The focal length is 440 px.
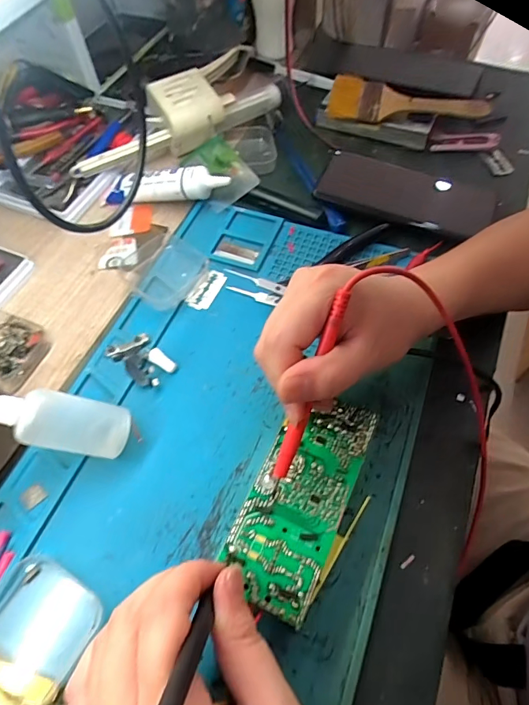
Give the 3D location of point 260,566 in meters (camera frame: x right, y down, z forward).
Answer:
(-0.002, 0.121, 0.248)

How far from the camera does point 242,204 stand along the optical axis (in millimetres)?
429

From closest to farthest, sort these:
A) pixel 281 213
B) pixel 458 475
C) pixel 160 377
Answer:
1. pixel 458 475
2. pixel 160 377
3. pixel 281 213

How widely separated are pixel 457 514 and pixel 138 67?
627mm

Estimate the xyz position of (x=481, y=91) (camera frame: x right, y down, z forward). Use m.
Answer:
(0.241, -0.289, 0.488)

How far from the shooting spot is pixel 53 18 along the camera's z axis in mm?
460

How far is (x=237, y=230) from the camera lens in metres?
0.413

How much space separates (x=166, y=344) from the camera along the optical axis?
34.9cm

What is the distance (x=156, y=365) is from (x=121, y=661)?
20.2 cm

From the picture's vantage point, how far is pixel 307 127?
49.0 cm

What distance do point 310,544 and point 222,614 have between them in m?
0.080

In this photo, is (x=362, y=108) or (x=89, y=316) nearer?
(x=89, y=316)

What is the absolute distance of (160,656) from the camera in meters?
0.158

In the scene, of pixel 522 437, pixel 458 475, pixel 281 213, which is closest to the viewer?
pixel 458 475

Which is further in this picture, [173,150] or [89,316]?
[173,150]

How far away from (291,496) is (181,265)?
22.4 centimetres

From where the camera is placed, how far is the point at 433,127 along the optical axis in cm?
44.6

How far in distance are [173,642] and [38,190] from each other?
438mm

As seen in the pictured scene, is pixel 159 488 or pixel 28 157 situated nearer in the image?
pixel 159 488

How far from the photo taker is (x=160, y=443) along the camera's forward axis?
0.311 metres

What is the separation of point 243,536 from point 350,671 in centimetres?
9.1

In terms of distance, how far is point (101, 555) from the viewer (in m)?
0.272

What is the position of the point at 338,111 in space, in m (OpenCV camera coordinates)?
(0.077, -0.252, 0.462)
